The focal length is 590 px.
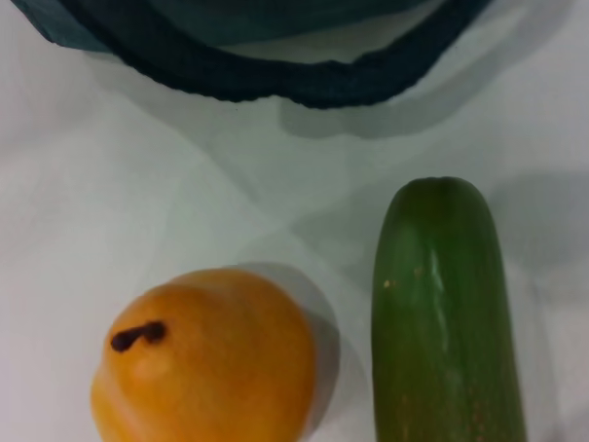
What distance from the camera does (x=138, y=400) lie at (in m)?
0.158

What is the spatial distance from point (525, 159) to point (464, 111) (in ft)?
0.102

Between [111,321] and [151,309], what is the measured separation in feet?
0.314

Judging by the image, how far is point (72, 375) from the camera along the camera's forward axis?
0.246 metres

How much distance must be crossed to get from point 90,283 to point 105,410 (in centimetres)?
9.1

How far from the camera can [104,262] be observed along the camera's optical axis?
0.256 m

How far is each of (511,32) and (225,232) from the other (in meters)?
0.147

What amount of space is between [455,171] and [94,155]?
158mm

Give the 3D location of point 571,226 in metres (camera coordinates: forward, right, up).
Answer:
(0.226, 0.106, -0.002)

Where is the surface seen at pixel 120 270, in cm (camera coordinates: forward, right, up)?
(25.4, -7.4, -2.1)

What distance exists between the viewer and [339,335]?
235 mm

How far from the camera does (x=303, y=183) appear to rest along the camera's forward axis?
0.251 meters

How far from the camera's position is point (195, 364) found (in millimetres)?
157

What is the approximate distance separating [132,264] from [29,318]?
48 millimetres

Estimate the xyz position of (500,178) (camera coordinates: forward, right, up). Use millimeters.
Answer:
(234, 82, 17)

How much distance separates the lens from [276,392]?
17.8 centimetres

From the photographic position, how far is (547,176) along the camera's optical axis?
23.1 cm

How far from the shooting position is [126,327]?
16.3cm
